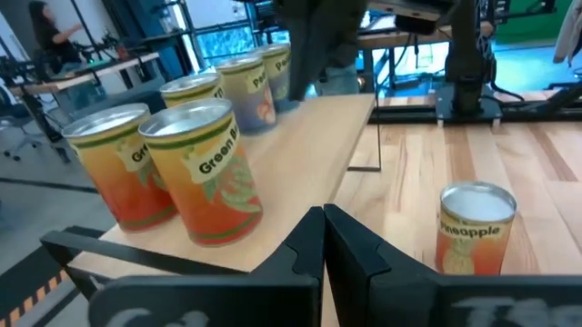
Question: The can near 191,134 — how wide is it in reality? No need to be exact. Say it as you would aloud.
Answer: fifty-eight millimetres

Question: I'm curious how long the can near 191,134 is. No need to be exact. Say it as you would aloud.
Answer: one hundred eleven millimetres

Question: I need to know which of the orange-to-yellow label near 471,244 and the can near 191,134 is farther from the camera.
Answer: the orange-to-yellow label

